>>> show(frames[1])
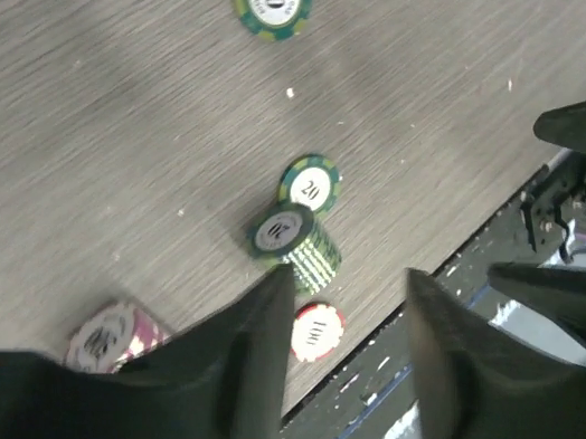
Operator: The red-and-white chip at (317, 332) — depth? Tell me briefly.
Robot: Close to 318mm.
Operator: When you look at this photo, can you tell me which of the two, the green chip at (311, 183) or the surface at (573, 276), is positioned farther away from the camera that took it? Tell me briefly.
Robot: The farther one is the green chip at (311, 183).
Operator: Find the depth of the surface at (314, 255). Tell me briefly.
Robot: Close to 244mm.
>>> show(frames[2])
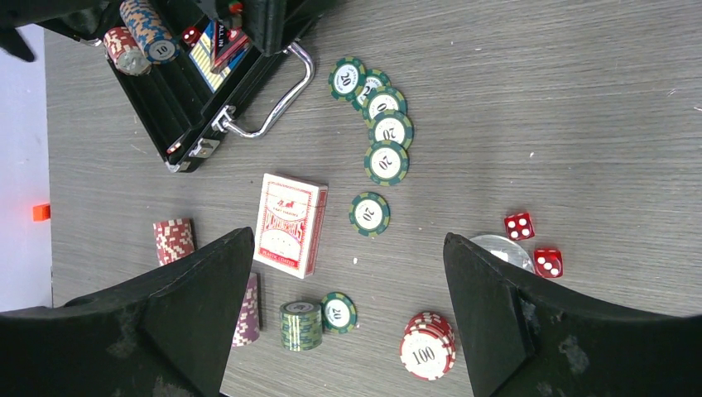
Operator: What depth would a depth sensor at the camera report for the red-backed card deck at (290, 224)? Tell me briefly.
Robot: Looks like 345mm.
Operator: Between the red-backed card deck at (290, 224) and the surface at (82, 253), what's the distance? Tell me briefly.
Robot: 433mm or so.
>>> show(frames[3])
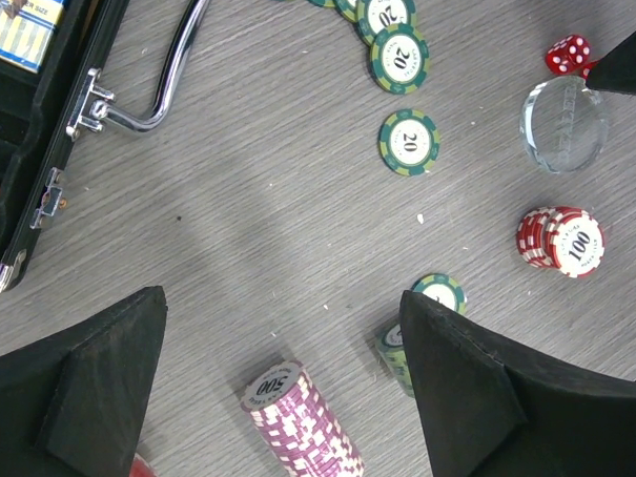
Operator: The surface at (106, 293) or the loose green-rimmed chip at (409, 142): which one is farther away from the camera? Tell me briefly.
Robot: The more distant is the loose green-rimmed chip at (409, 142).
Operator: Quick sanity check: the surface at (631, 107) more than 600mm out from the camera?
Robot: no
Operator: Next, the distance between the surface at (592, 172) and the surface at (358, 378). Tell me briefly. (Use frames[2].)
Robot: It comes to 267mm.
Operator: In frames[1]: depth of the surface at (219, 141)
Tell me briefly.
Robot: Roughly 239mm from the viewpoint.
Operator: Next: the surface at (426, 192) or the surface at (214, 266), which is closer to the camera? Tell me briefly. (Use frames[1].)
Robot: The surface at (214, 266), it seems.
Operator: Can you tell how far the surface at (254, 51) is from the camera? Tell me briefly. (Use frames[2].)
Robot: The depth is 331mm.
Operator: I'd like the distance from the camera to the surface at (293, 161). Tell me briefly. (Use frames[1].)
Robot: Maybe 265mm.
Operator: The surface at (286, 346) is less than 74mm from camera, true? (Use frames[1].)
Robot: no
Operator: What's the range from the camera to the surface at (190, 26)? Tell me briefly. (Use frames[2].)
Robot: Estimated at 383mm.
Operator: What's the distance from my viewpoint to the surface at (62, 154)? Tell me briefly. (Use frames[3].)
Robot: Looks like 202mm.
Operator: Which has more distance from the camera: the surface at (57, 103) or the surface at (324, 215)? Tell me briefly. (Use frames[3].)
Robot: The surface at (324, 215) sits farther back.
